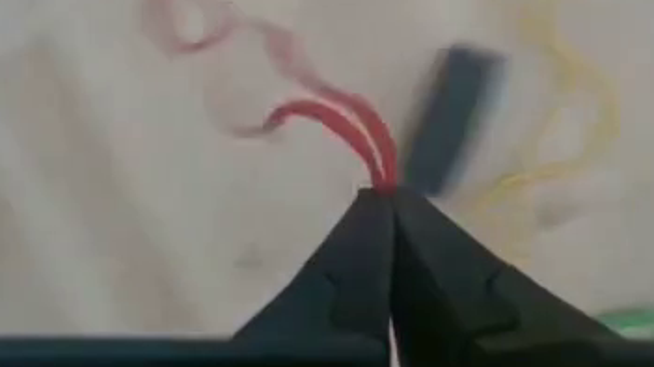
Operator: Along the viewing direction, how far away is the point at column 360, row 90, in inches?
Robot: around 9.6 inches
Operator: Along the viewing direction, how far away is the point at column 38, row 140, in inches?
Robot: around 9.6 inches
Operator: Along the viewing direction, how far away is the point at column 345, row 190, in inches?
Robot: around 9.6 inches
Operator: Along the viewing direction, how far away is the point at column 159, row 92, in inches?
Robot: around 9.6 inches
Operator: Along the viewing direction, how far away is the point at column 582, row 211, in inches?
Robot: around 9.5 inches
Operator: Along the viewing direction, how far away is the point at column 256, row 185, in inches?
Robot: around 9.6 inches
